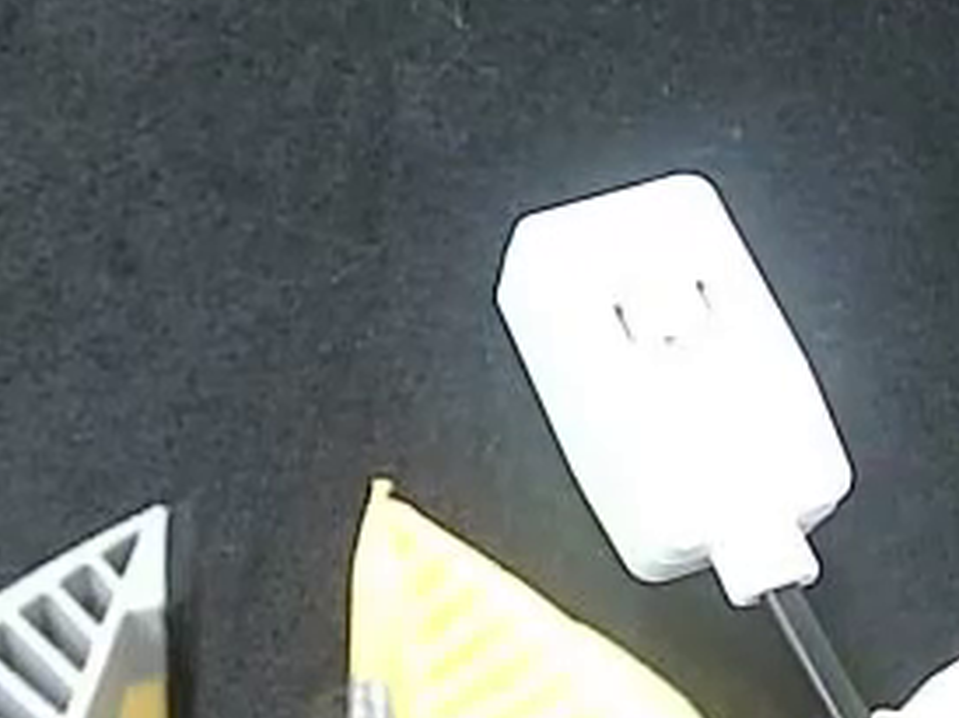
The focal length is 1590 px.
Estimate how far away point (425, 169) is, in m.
0.240
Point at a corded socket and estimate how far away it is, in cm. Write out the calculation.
Pixel: (666, 362)
Endpoints: (592, 198), (767, 588)
Size in pixels = √((767 − 592)² + (588 − 198)²) = 427 px
Actual size ≈ 5.5 cm
Distance from the camera = focal length × actual size / size in pixels = 1590 × 5.5 / 427 = 20.5 cm
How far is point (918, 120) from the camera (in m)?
0.245
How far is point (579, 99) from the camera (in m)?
0.246
